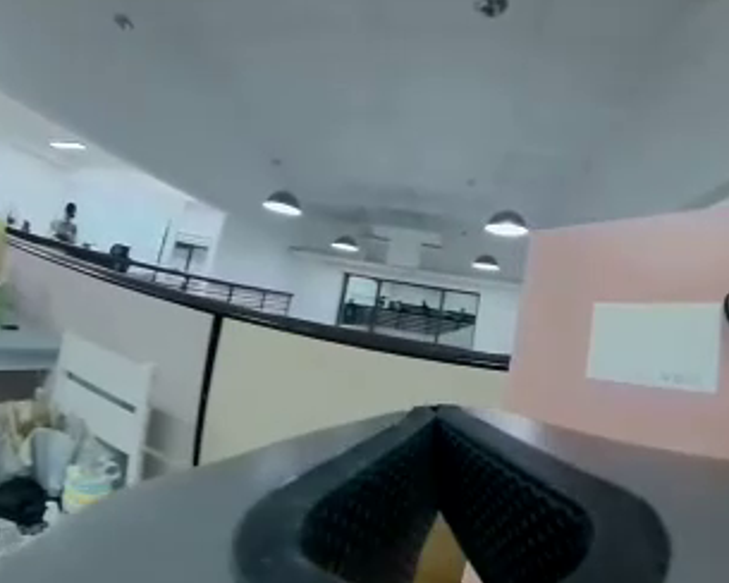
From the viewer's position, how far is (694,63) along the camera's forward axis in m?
1.598

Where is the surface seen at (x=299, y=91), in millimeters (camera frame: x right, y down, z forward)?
(-820, -2285, 3825)

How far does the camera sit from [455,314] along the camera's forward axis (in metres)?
7.215

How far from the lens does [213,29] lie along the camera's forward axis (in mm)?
3021

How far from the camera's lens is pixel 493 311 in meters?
7.053

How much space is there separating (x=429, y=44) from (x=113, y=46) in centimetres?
351.2

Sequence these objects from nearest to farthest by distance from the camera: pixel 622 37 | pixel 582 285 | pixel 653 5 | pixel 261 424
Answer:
pixel 582 285, pixel 261 424, pixel 653 5, pixel 622 37

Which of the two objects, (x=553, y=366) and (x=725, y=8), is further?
(x=725, y=8)

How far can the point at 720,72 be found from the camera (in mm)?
1370

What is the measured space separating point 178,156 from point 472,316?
19.345 feet

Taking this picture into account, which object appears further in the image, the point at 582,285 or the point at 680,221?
the point at 582,285

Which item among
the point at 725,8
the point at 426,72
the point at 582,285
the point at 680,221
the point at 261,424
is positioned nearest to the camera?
the point at 680,221

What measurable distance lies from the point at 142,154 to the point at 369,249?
173.63 inches

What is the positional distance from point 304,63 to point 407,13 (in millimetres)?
1338

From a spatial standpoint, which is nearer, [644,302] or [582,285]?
[644,302]

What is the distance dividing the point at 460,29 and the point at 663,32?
168.4 centimetres

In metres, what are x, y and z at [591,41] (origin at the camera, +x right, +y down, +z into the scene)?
(1.788, -1.984, 2.091)

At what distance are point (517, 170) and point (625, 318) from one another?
15.730 ft

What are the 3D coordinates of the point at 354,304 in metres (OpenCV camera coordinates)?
(-0.200, 0.277, 7.577)

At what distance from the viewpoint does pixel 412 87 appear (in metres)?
3.311

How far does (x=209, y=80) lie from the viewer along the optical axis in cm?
388.7

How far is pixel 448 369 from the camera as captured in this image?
84.6 cm

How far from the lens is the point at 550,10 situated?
6.433 ft
